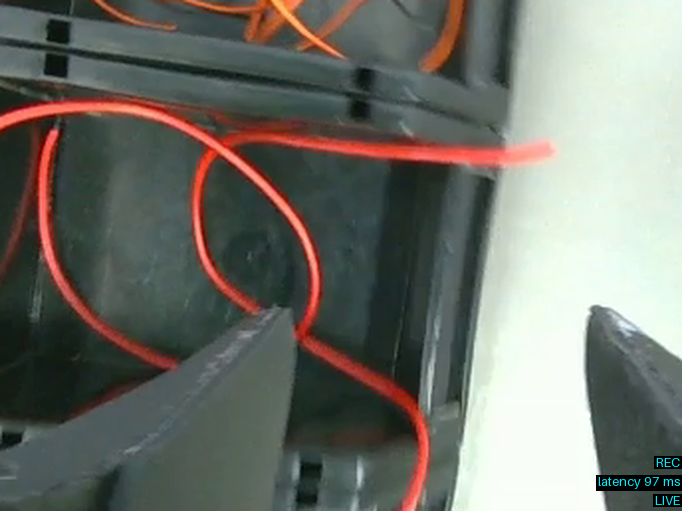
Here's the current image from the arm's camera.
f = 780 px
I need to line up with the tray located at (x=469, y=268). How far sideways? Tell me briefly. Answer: About 1.3 centimetres to the right.
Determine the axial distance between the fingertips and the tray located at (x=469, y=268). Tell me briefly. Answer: Close to 9.2 centimetres.
